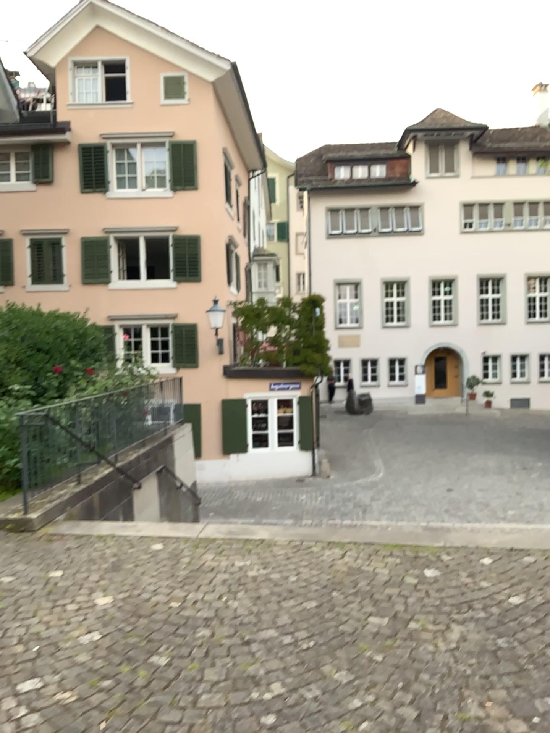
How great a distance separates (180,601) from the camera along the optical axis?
3830 millimetres

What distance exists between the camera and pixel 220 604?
3801 mm

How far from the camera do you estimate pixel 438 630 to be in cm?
346

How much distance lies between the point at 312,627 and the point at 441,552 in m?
1.54

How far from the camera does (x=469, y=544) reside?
478 cm

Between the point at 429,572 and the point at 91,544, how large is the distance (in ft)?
8.53

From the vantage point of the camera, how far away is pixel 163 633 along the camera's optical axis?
135 inches

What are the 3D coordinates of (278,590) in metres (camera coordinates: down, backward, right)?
(1.47, -4.02, 0.01)

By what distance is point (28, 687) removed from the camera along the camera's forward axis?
114 inches

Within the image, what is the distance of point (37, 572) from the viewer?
432cm

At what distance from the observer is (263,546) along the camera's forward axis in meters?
4.83

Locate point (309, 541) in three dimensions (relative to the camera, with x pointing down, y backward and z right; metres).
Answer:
(1.41, -4.92, 0.26)

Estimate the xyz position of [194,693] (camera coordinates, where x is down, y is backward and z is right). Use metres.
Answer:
(1.53, -2.87, -0.38)

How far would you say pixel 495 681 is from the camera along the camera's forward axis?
2930 millimetres
